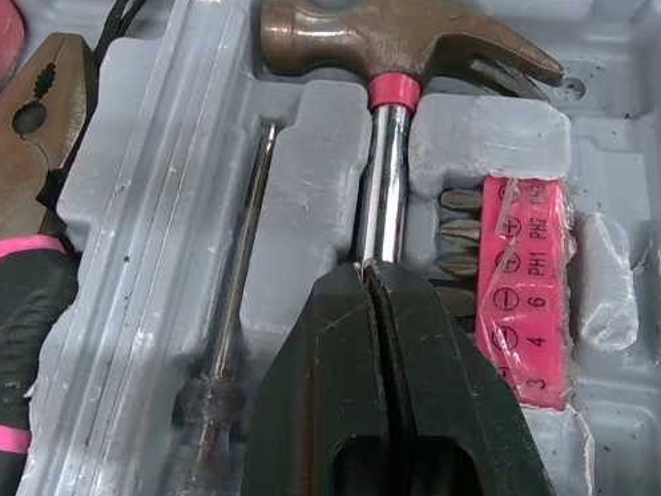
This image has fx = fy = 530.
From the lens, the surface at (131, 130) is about 0.121 meters away.
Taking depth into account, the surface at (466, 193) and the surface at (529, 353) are 0.037 meters apart.
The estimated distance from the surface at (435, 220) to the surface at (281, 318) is 0.040 meters.
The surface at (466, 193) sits 0.117 meters from the camera.
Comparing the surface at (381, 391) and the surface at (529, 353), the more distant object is the surface at (529, 353).
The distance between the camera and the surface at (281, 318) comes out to 0.106 meters.
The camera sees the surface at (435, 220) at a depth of 0.117 meters.
